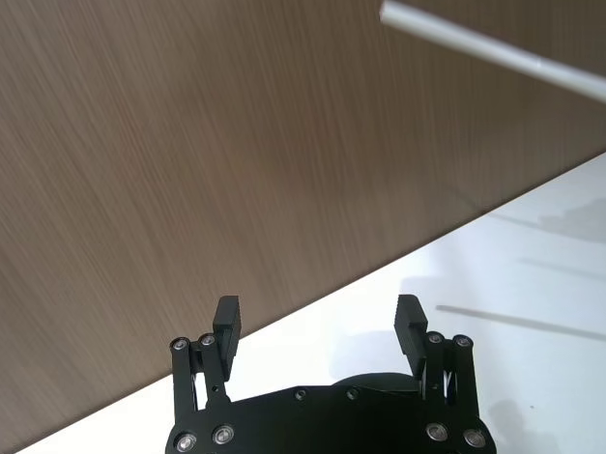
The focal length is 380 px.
The picture puts the point at (296, 136) at a depth of 38 centimeters.
From the viewpoint of this photo, the point at (445, 294) is 39 centimeters away.
The depth of the point at (526, 14) is 45 centimeters.
The point at (475, 114) lies at a distance from the point at (296, 136) of about 24 centimeters.
